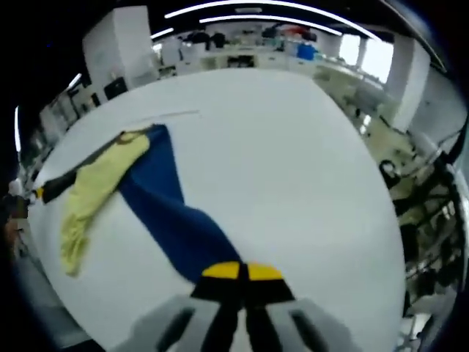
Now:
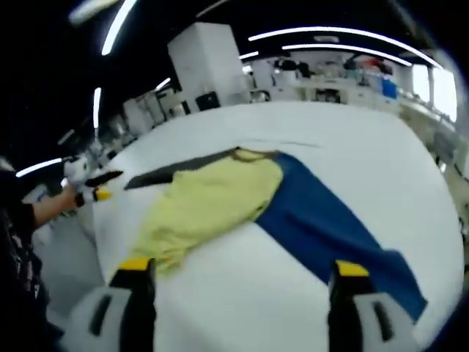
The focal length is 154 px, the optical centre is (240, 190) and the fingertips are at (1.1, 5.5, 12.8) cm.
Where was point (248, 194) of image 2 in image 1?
[115, 171]
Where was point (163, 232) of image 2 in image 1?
[70, 221]
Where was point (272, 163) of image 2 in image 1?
[144, 138]
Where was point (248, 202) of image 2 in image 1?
[114, 177]
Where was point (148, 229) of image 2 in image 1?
[62, 224]
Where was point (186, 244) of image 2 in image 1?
[82, 225]
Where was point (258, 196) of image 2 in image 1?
[121, 170]
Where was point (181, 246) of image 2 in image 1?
[80, 227]
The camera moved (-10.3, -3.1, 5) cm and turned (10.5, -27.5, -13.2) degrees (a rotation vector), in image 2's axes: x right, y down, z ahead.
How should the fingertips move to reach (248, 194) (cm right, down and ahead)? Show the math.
Match in image 1: (115, 171)
Lens distortion: too large to triangulate
Depth by eye ≈ 28.0 cm
Right of the camera = (x − centre x) × depth / focal length = (248 − 240) × 28.0 / 154 = 1.5 cm
Down from the camera = (y − centre y) × depth / focal length = (194 − 190) × 28.0 / 154 = 0.7 cm
Offset = (right, down, depth) − fingertips = (1.5, 0.7, 28.0) − (1.1, 5.5, 12.8) = (0.4, -4.8, 15.2) cm
Between the fingers? no
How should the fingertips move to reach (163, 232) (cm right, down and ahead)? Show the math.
Match in image 1: (70, 221)
Lens distortion: too large to triangulate
Depth by eye ≈ 22.8 cm
Right of the camera ≈ -12.8 cm
Down from the camera ≈ 7.1 cm
Offset = (right, down, depth) − fingertips = (-12.8, 7.1, 22.8) − (1.1, 5.5, 12.8) = (-13.9, 1.6, 10.0) cm
Between the fingers? no
